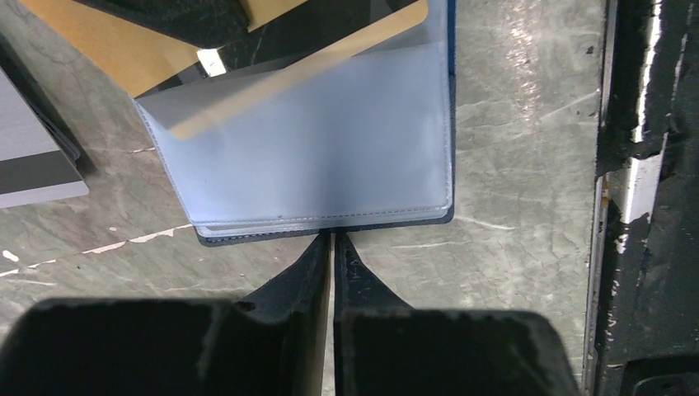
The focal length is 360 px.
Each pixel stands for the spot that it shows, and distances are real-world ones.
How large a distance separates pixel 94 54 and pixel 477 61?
105 millimetres

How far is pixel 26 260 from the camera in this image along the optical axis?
169 mm

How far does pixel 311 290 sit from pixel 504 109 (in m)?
0.08

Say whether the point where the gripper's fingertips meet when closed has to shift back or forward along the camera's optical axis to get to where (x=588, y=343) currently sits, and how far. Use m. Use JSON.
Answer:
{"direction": "forward", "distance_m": 0.036}

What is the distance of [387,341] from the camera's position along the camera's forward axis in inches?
1.24

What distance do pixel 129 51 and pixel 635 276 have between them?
8.10 inches

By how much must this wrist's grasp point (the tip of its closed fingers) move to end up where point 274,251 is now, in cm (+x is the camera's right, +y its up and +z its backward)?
(-2.7, -0.5, -0.8)

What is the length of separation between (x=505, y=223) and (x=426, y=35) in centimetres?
8.2

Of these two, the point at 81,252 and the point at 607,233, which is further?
the point at 81,252

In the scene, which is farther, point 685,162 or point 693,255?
point 693,255

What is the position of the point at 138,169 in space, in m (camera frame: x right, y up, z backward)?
(-0.081, 0.012, -0.136)

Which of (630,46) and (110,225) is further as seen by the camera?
(110,225)

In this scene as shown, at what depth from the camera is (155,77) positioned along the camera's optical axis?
98 mm

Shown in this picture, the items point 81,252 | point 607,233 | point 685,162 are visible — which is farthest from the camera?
point 81,252

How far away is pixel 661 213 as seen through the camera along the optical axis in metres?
0.14

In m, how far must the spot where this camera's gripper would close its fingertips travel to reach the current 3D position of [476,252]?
0.06

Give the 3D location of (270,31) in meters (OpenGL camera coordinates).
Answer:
(-0.020, 0.043, -0.091)

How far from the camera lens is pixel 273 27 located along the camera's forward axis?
0.294ft

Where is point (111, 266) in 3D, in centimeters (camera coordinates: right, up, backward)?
(-11.3, -3.1, -16.8)

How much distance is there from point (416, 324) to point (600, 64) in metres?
0.11

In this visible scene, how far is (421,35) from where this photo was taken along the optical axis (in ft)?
0.32

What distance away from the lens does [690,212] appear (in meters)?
0.13

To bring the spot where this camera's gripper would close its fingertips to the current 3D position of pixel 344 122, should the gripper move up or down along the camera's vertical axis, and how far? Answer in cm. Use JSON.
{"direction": "up", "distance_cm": 4.2}

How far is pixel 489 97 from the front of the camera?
0.373 feet

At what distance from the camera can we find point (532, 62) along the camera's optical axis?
0.11 m

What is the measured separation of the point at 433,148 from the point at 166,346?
10.3 cm

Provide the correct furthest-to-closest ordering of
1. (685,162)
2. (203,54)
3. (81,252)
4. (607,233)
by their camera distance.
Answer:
(81,252) → (607,233) → (685,162) → (203,54)
